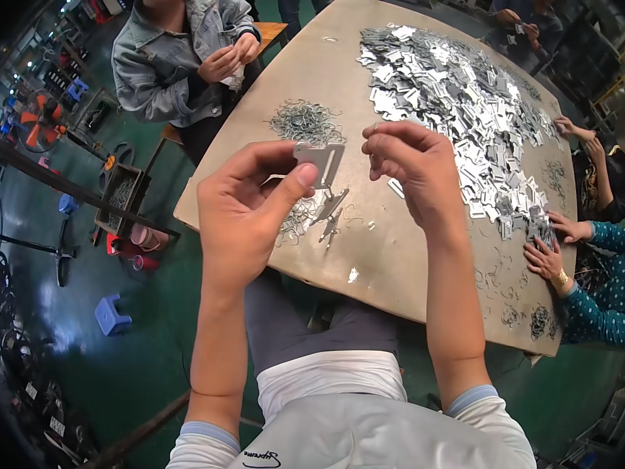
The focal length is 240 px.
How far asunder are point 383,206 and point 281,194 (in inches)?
14.11

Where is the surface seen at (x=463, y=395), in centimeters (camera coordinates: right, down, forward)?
(18.9, 20.8, 21.0)

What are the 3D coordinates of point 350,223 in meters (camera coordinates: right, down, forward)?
(0.079, -0.022, 0.489)

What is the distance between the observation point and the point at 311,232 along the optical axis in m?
0.485

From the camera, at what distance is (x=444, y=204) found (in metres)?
0.199

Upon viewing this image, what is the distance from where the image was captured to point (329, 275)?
1.543 ft

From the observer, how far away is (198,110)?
1.867 feet

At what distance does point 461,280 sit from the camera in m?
0.232

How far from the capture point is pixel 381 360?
45.6 centimetres

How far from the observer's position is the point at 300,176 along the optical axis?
186 millimetres

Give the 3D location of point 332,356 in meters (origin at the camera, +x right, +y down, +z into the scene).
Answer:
(0.041, 0.254, 0.457)

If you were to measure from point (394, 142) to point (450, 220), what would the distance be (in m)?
0.092

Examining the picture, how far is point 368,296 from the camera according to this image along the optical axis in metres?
0.459

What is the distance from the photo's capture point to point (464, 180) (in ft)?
1.598

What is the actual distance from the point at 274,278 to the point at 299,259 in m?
0.266

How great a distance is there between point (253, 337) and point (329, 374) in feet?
0.706
